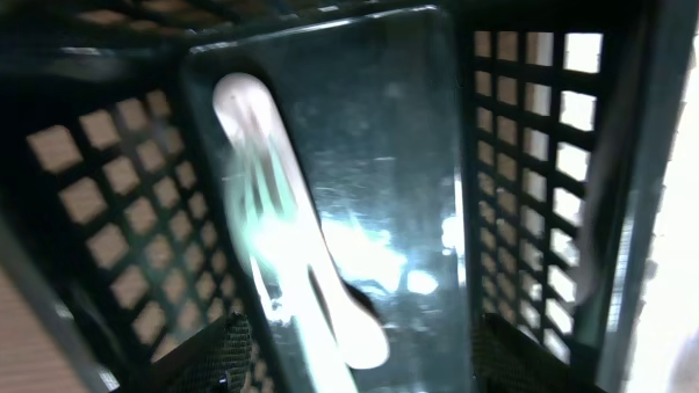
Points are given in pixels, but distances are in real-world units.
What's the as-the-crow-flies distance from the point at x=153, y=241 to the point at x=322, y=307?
0.099 m

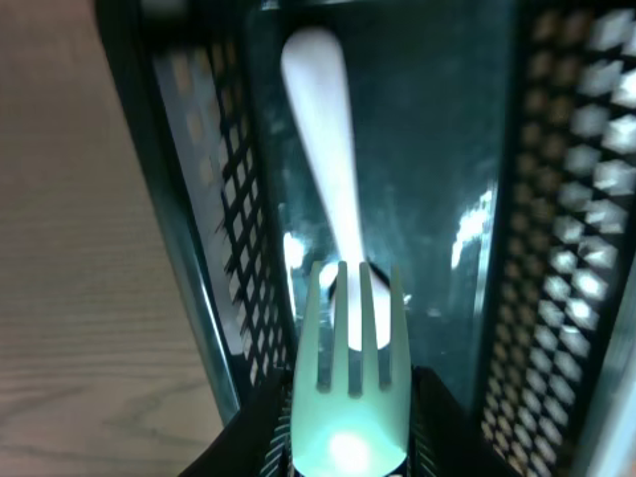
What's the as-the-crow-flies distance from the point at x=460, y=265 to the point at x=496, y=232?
0.024 m

